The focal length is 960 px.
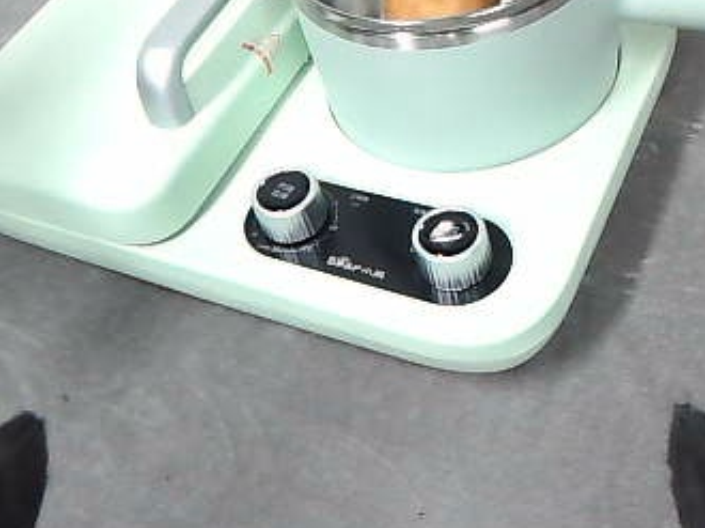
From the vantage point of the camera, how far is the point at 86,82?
1.682 feet

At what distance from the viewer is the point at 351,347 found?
1.577 ft

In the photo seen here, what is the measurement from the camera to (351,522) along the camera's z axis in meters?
0.42

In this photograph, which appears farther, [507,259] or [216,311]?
[216,311]

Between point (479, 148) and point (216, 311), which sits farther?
point (216, 311)

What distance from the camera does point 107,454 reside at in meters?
0.47

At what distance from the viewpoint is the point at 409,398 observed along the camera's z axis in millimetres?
455

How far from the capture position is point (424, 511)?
0.42 metres

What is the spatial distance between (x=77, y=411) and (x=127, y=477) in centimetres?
5.1

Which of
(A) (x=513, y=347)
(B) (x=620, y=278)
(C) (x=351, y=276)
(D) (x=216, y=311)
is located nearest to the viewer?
(A) (x=513, y=347)

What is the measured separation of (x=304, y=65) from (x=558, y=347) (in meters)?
0.21

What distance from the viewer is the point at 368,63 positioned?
42.2 cm

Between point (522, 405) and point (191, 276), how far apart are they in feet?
0.55

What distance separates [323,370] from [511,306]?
0.11 metres

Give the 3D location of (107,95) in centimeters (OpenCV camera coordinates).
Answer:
(-12.8, -8.9, 50.2)

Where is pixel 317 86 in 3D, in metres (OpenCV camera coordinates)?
(-0.019, -0.097, 0.519)

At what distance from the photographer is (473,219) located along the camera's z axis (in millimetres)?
418
